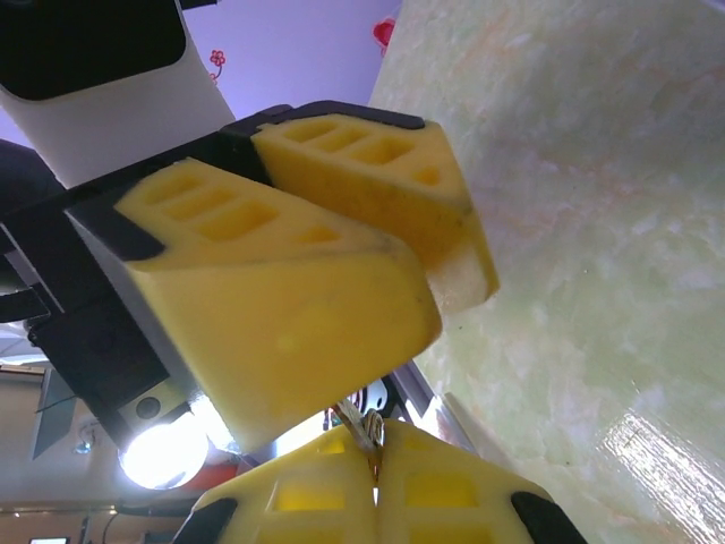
In the actual world, point column 381, row 41 is how far from point column 457, row 92? 31.3cm
Is point column 457, row 92 in excess of 23cm from the lens? Reply YES or NO. YES
Which of these two is further from the camera: point column 705, row 375, point column 50, row 494? point column 50, row 494
Depth to point column 298, row 98, please. 66.0cm
i need the depth for point column 689, row 143 20.8cm
For this image, determine the depth of point column 381, row 41. 66.0cm
For this image, determine the depth of point column 350, row 71. 66.6cm
